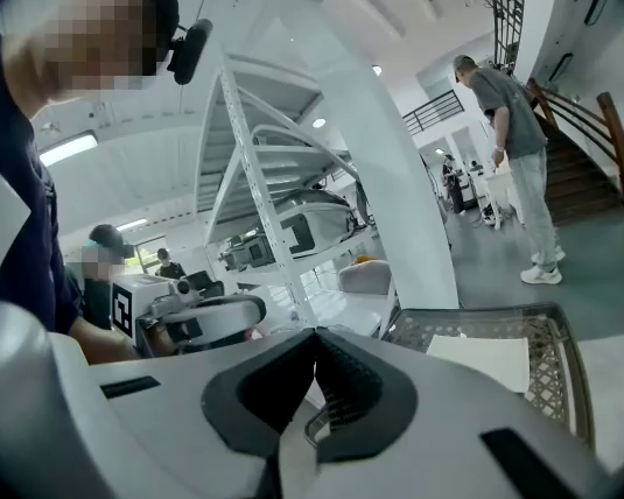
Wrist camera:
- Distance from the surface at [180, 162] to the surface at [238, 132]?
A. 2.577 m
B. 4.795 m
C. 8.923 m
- A
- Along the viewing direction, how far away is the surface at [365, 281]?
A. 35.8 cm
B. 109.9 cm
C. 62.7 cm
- B
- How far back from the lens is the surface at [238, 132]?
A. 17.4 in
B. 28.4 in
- A
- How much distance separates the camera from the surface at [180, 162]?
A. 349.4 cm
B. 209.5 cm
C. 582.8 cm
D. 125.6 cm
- B
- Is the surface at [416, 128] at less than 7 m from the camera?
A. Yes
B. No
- A
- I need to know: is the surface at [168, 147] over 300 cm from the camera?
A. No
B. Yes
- A
